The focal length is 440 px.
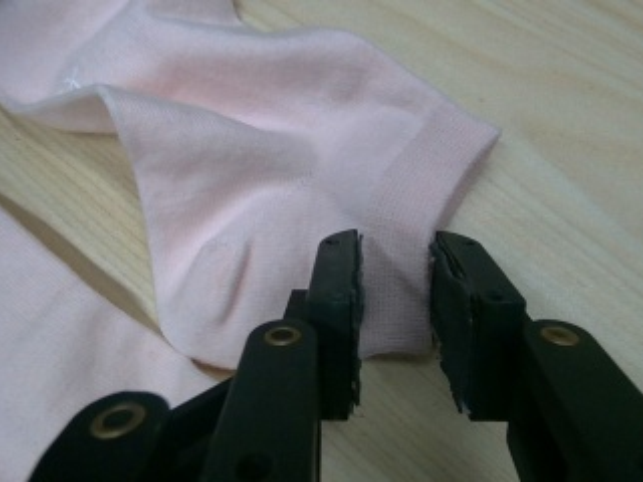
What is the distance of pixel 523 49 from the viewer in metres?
0.13

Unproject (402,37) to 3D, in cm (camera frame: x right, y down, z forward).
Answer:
(2.6, -6.4, 13.4)

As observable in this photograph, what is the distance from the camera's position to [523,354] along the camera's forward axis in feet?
0.22

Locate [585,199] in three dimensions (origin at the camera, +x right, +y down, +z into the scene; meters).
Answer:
(0.074, -0.012, 0.116)

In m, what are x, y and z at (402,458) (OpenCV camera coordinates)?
(0.020, 0.053, 0.104)

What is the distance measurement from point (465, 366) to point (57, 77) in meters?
0.12

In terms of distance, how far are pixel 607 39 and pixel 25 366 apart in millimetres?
186

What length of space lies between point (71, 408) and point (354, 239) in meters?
0.07

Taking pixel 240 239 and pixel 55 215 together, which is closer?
pixel 240 239

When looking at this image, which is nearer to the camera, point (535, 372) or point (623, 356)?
point (535, 372)

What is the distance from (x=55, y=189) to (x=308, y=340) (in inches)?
4.02

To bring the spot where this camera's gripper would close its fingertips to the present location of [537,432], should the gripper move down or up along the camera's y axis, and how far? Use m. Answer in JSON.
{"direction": "down", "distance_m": 0.022}

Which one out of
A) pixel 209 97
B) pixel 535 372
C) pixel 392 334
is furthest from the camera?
pixel 209 97

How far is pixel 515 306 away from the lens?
0.222 feet

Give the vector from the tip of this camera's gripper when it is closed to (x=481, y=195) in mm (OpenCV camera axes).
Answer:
(26, -19, 8)

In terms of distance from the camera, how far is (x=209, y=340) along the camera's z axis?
9.3cm

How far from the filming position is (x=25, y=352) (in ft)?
0.37

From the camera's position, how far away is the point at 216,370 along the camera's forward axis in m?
0.09

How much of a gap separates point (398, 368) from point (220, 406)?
0.05 meters

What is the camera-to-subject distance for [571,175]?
0.387ft

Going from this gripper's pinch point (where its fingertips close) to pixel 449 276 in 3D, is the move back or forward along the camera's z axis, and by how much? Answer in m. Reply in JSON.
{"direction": "back", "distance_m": 0.030}

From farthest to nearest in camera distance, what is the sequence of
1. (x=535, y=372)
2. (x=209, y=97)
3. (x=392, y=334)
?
(x=209, y=97) > (x=392, y=334) > (x=535, y=372)

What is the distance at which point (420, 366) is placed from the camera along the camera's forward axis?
0.341 ft

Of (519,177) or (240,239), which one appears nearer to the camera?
(240,239)

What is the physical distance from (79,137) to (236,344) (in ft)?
0.28

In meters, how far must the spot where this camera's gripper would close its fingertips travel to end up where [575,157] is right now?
0.06

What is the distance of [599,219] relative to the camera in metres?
0.11
